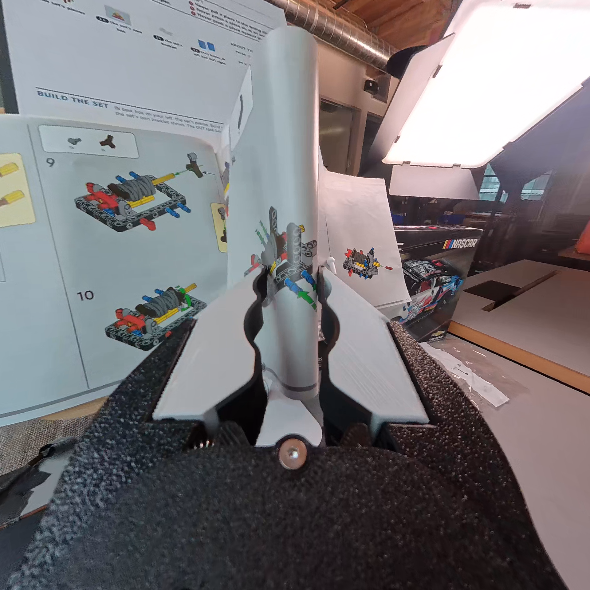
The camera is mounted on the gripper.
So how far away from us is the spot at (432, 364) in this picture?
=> 7.7 centimetres
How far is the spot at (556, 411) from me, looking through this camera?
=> 40.8 centimetres
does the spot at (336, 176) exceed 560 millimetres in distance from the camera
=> no
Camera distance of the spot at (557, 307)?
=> 74.6 centimetres
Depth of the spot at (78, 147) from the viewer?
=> 18.1 centimetres
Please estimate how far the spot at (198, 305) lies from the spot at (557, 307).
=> 102.5 centimetres
